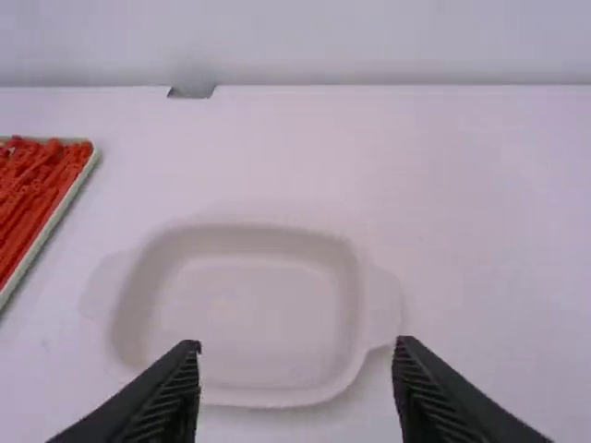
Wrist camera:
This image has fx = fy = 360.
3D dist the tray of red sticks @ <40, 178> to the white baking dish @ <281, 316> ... 0.318 m
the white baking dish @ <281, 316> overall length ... 0.209 m
